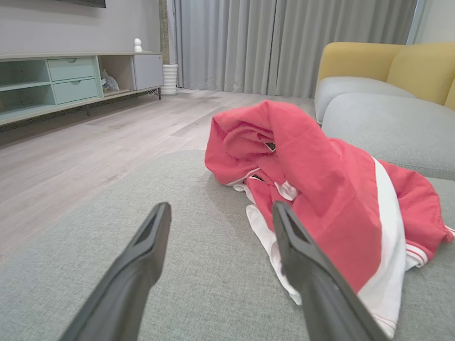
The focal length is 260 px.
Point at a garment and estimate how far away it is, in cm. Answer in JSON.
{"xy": [329, 194], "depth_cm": 20.1}
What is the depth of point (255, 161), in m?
0.285
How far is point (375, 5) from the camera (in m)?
2.713
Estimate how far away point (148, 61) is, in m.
2.485
